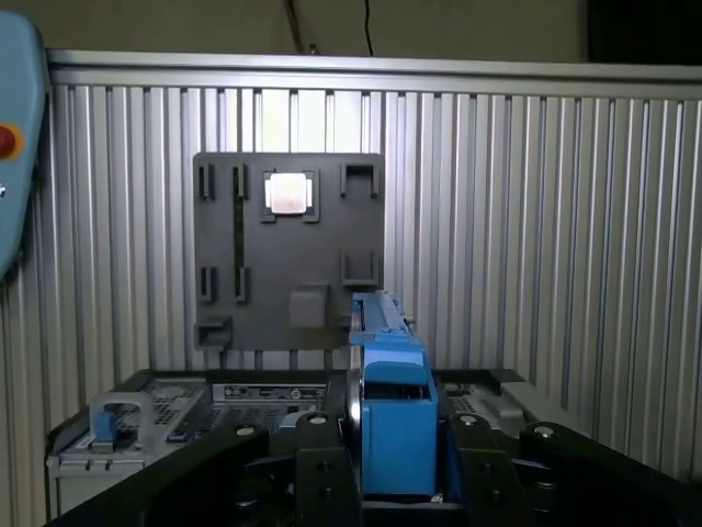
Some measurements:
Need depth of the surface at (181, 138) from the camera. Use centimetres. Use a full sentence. The surface at (181, 138) is at a depth of 47 cm.
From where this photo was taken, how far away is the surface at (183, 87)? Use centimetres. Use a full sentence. From where the picture was taken, the surface at (183, 87) is about 47 cm away.
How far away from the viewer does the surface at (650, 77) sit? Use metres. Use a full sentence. The surface at (650, 77) sits 0.48 m from the camera.
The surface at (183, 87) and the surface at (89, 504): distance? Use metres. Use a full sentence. The distance separating the surface at (183, 87) and the surface at (89, 504) is roughly 0.48 m.
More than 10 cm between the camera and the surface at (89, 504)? No
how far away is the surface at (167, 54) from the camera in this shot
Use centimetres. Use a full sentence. Seen from the camera, the surface at (167, 54) lies at a depth of 46 cm.
